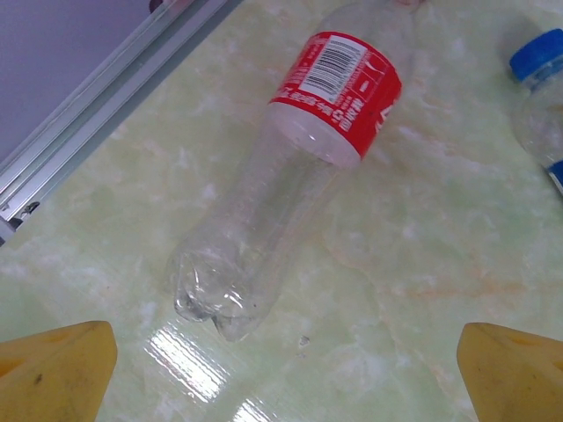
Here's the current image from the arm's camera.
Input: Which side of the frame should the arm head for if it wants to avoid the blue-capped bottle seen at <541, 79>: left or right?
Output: left
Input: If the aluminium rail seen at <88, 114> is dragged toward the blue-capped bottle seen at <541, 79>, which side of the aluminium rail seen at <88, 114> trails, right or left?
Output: left
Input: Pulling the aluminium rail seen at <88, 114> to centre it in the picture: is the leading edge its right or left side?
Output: right
